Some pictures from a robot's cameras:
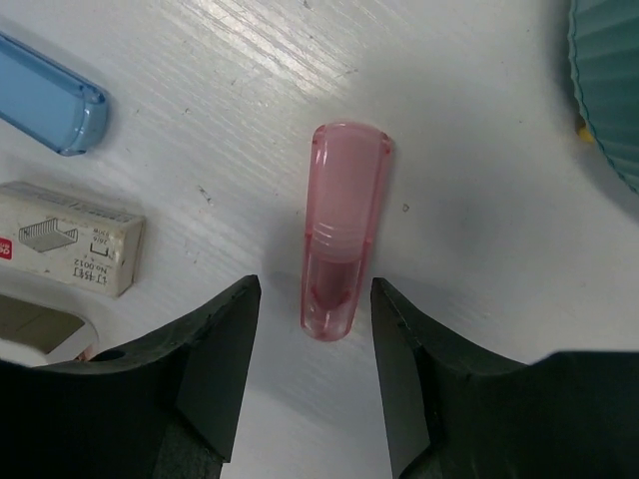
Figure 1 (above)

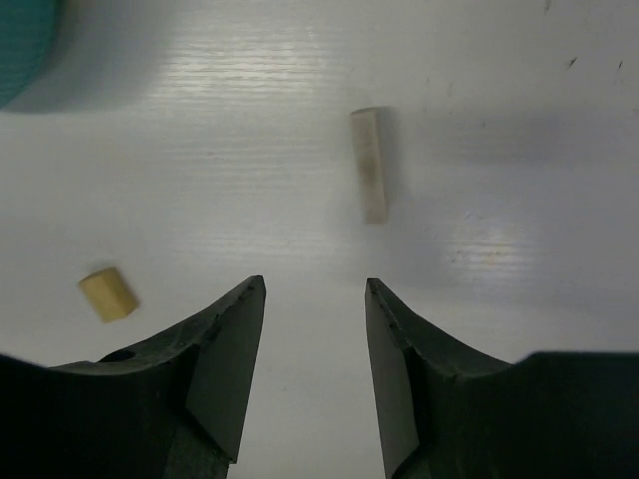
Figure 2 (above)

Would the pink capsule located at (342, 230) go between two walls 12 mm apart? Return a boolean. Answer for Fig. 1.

False

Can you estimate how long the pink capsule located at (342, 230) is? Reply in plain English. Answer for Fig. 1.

From one end to the other, the pink capsule located at (342, 230) is roughly 87 mm.

